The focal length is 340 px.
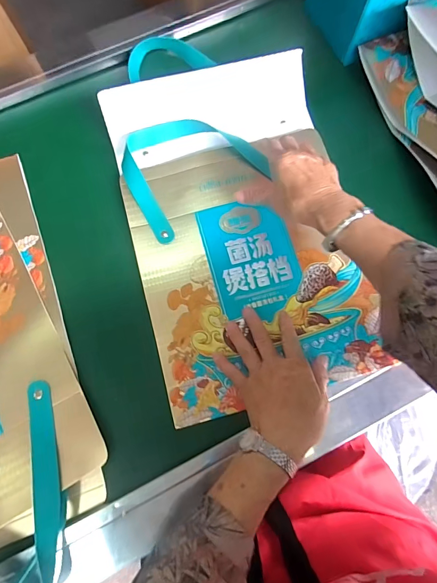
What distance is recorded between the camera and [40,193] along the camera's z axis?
1.582 feet

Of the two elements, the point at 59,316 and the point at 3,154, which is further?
the point at 3,154

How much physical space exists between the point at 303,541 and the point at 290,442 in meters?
0.19

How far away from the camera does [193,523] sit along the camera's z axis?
0.965 ft

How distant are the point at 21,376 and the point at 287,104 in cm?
51.2

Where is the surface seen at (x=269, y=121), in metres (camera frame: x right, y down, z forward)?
(0.077, -0.255, 0.509)

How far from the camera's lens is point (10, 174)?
1.596 ft

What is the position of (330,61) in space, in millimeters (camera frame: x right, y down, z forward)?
(173, -355, 525)

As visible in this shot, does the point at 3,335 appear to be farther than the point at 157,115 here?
No

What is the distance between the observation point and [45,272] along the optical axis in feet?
1.48

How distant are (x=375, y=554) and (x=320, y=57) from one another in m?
0.67

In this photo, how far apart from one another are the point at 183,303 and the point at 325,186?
0.21 meters

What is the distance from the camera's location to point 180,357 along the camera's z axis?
1.372 ft

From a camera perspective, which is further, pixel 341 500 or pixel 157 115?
pixel 157 115

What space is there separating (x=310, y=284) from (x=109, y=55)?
482mm

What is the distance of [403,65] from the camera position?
499mm

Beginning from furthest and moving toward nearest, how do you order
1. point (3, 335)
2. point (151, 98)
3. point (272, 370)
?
point (151, 98)
point (3, 335)
point (272, 370)

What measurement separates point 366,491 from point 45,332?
0.47 metres

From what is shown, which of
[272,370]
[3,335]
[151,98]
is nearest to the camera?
[272,370]

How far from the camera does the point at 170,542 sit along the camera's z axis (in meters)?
0.29

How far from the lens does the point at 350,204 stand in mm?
349

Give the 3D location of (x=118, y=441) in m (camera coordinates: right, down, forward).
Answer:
(-0.119, 0.179, 0.407)

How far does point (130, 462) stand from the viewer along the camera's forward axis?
0.40m
